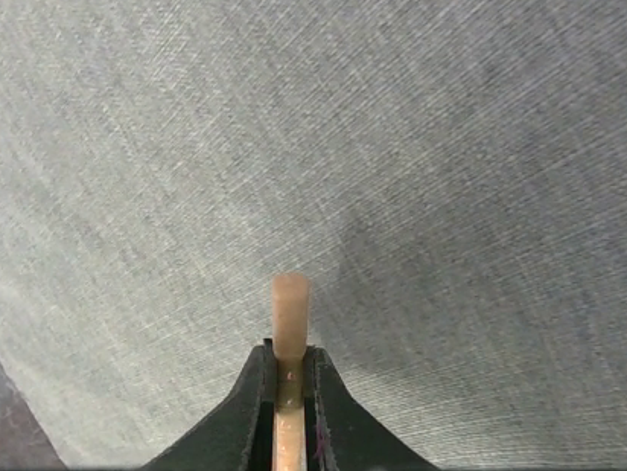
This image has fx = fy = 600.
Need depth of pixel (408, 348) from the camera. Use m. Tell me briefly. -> Roughly 0.140m.
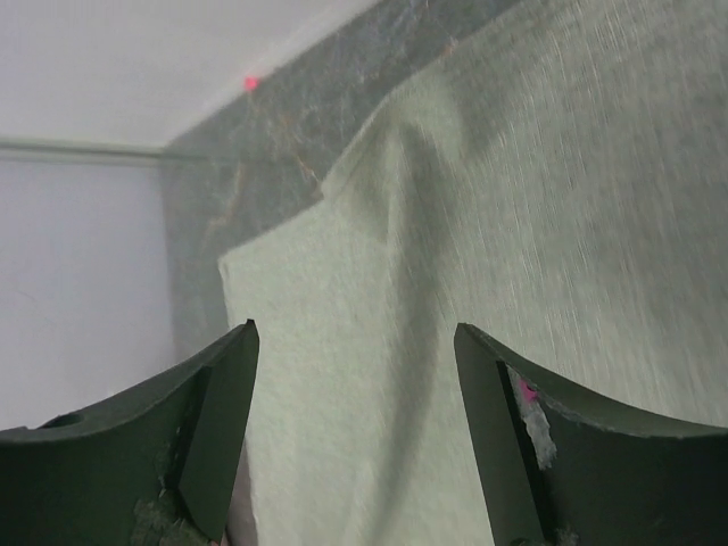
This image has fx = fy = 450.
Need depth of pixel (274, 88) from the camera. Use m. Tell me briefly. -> Roughly 0.360m.
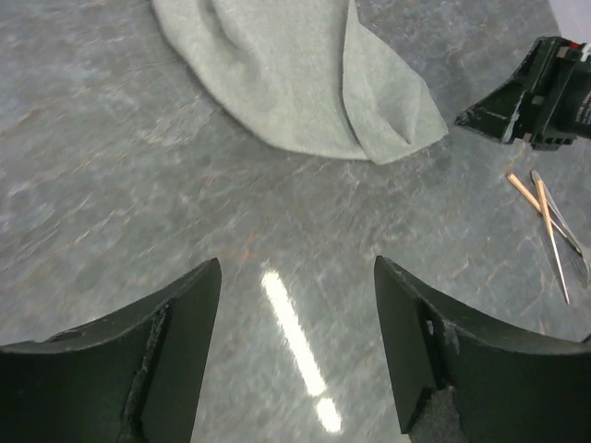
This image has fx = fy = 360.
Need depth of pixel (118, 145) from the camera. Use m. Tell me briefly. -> Roughly 0.335m.
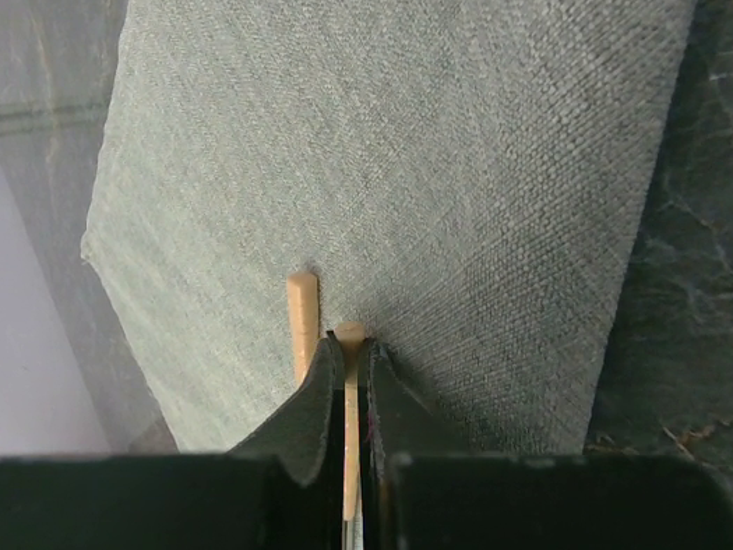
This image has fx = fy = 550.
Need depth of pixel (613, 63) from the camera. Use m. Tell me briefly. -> Roughly 0.078m.
